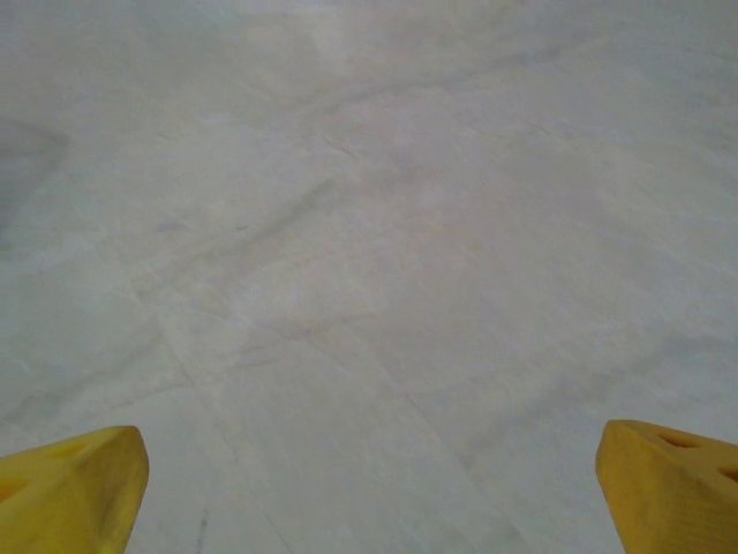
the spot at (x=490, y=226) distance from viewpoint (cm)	18.6
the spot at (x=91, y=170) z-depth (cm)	22.3
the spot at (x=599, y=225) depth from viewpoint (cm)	18.2
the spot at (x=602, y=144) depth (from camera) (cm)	20.4
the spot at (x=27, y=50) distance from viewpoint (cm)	28.5
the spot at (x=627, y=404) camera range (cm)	14.6
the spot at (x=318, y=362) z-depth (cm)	16.2
